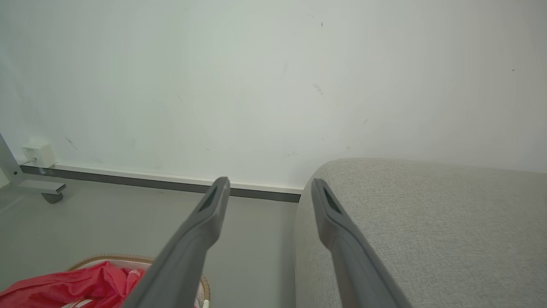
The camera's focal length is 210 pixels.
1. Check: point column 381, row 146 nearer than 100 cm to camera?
Yes
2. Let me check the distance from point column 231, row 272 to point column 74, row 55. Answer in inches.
The segment joining point column 231, row 272 and point column 74, row 55 has a length of 32.0 in.
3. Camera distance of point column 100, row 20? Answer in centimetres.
From the lens, point column 100, row 20 is about 55.8 cm away.
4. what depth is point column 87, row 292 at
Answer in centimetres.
Along the camera's viewing axis, point column 87, row 292 is 37.7 cm out.
